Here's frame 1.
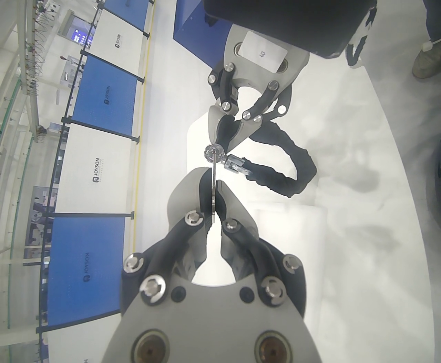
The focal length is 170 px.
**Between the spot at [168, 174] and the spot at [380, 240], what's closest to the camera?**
the spot at [380, 240]

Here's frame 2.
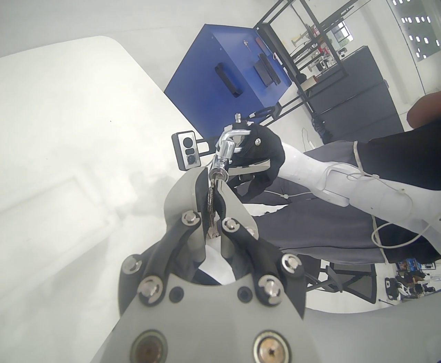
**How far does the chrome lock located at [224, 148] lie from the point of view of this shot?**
0.15 m

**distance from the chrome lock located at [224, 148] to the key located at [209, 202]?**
0.06 m

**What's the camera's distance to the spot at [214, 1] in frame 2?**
2.63 m

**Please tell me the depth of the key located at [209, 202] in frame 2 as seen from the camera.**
0.12 m

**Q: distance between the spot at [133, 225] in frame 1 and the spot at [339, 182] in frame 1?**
3.07 m

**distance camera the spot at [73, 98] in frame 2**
0.39 m

